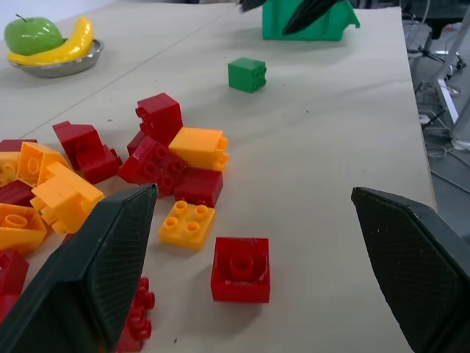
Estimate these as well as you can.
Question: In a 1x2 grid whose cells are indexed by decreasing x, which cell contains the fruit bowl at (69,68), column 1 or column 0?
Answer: column 1

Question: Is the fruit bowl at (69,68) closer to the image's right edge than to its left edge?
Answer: no

